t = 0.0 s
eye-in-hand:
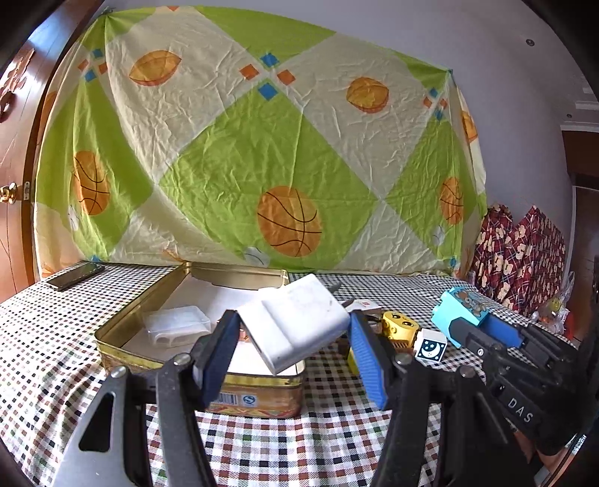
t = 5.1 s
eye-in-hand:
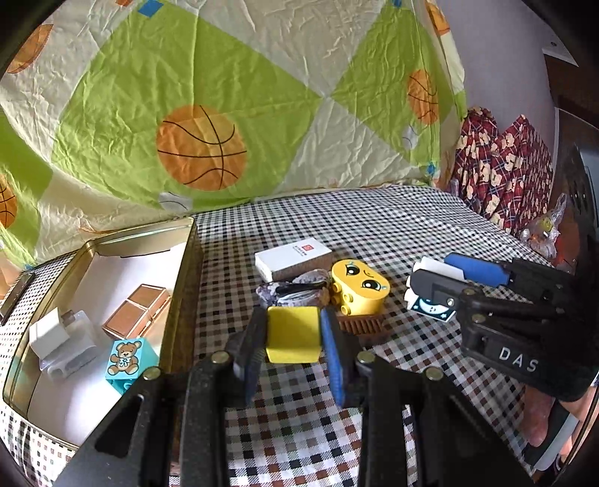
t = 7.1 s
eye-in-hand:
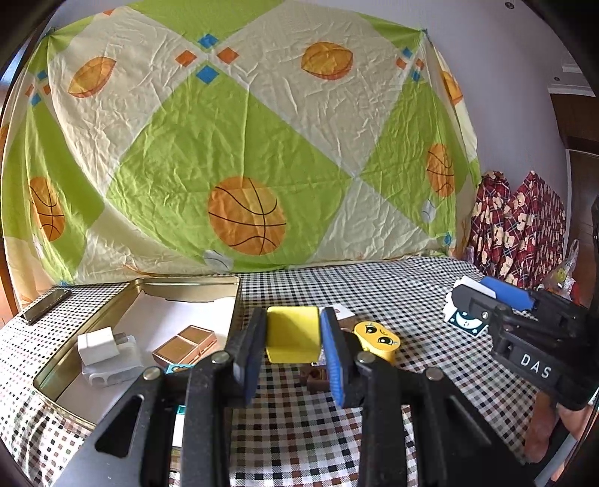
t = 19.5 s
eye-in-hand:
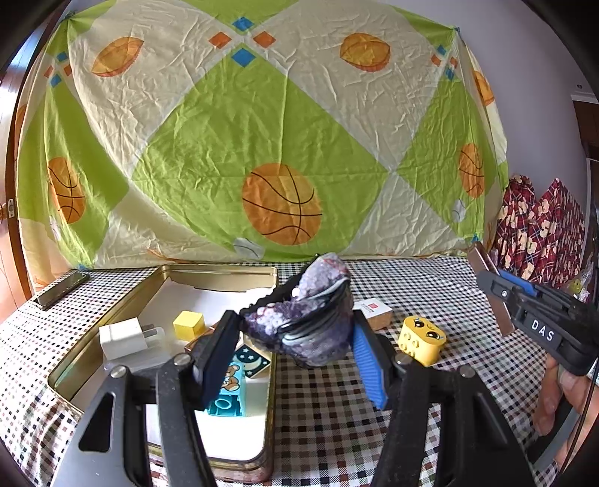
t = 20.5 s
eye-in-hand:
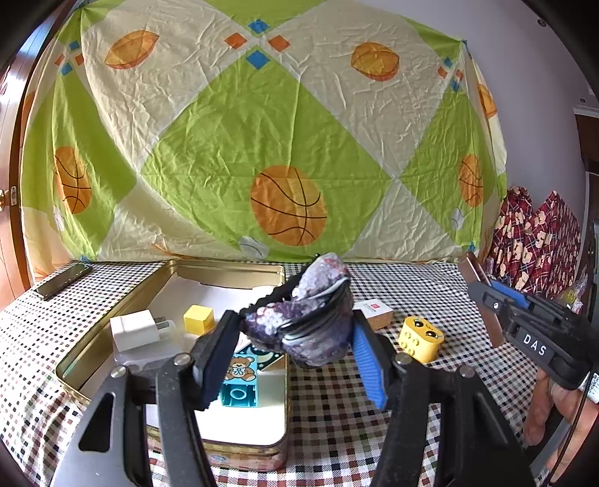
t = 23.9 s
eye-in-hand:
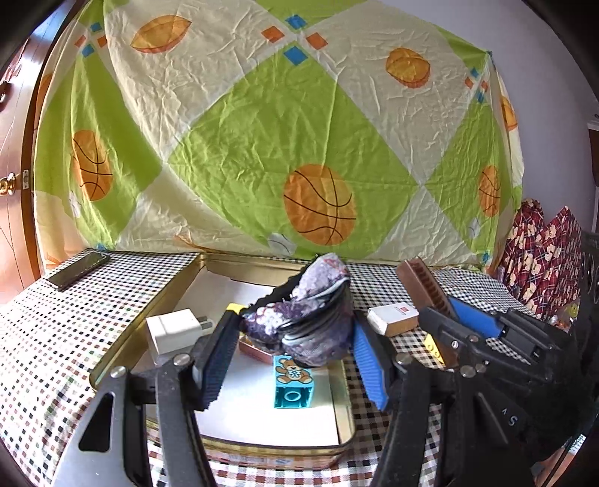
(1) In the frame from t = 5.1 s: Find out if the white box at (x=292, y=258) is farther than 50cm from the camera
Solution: No.
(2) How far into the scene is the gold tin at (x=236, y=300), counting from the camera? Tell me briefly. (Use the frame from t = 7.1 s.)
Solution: It's roughly 27.8cm from the lens.
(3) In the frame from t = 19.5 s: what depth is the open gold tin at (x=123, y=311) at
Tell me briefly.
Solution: 22.5cm.
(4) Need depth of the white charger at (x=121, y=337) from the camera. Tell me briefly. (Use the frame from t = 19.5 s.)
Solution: Somewhere near 15.8cm.
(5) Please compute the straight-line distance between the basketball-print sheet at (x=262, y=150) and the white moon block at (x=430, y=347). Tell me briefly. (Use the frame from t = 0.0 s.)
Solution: About 47.7cm apart.
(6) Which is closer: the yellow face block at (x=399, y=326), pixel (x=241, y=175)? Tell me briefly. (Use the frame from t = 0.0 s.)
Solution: Looks like the yellow face block at (x=399, y=326).
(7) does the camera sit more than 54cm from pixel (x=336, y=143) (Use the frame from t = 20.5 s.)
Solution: No.
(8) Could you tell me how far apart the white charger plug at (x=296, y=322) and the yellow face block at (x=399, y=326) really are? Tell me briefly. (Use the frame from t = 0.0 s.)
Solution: That's roughly 23.5cm.
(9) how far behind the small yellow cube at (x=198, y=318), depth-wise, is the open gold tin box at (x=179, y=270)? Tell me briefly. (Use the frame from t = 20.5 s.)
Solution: Around 11.4cm, I think.
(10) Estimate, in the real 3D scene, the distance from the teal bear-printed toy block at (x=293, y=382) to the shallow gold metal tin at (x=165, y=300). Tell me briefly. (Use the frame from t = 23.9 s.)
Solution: Looks like 18.0cm.
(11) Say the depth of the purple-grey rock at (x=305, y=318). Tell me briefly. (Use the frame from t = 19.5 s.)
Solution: Roughly 9.9cm from the viewpoint.
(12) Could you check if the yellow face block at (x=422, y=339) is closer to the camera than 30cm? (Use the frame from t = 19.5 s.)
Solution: Yes.
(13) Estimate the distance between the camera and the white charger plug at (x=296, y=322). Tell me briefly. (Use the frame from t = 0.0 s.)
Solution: Maybe 10.4cm.
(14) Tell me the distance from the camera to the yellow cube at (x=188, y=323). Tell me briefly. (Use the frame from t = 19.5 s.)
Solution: About 23.1cm.
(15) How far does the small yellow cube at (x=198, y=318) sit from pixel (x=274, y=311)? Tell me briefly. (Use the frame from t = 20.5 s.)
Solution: Estimated: 17.1cm.
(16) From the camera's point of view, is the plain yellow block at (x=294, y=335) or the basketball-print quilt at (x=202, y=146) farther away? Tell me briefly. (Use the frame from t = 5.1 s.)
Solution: The basketball-print quilt sits farther back.
